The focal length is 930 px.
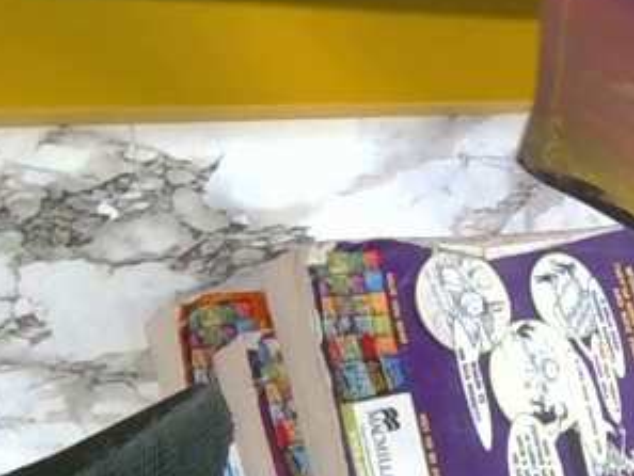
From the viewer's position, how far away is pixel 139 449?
12.1 centimetres

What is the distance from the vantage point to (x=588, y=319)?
1.229 feet

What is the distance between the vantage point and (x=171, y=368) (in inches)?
14.30

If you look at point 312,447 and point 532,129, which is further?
point 312,447

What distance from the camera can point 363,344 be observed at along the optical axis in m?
0.33

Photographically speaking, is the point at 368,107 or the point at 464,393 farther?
the point at 368,107

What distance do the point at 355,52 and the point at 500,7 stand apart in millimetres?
113

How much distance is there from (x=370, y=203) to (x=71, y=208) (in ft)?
0.44

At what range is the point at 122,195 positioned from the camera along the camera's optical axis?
0.41 meters

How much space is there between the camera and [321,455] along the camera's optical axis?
0.32m

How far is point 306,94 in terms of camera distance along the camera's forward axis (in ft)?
1.48

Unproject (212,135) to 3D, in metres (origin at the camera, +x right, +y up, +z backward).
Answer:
(-0.044, 0.045, -0.435)

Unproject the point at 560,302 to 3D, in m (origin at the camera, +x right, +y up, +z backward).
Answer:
(0.100, -0.026, -0.372)

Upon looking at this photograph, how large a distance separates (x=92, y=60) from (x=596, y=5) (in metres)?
0.23

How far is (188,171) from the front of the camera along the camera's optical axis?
422 mm

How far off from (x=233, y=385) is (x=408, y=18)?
241 mm

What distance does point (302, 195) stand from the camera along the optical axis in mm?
440

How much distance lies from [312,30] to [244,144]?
0.07m

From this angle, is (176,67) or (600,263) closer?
(600,263)

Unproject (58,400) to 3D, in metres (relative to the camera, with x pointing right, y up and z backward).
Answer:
(-0.091, -0.059, -0.361)

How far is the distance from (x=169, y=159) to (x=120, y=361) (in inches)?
3.69

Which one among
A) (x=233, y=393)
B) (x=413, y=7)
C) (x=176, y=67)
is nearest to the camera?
(x=233, y=393)

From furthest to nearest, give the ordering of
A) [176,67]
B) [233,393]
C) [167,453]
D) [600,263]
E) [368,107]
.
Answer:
[368,107] → [176,67] → [600,263] → [233,393] → [167,453]
